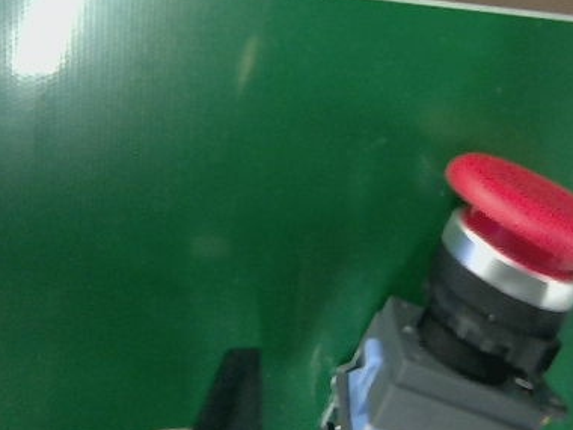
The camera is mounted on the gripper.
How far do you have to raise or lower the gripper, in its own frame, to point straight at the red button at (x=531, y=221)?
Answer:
1.5 inches up
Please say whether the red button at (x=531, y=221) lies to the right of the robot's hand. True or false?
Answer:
true
